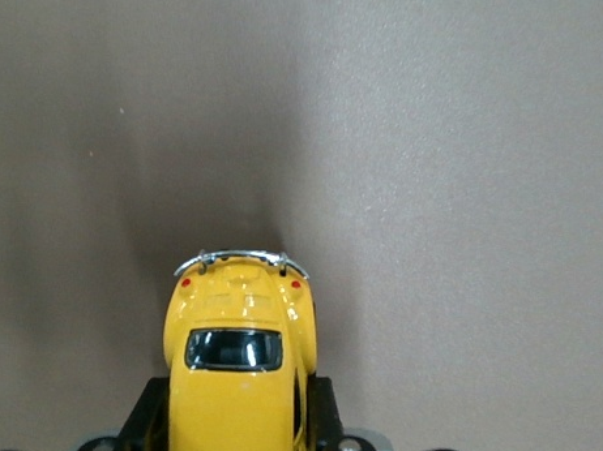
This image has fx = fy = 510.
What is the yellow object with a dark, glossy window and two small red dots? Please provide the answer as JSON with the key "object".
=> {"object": "toy car"}
Estimate, in the real 3D scene, the distance from the car near 236,399 to the spot at pixel 496,340. In inches, please. A rough figure will do.
=> 4
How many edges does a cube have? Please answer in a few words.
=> Twelve edges.
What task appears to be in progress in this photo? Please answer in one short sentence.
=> A gripper appears to be grasping or releasing a toy car.
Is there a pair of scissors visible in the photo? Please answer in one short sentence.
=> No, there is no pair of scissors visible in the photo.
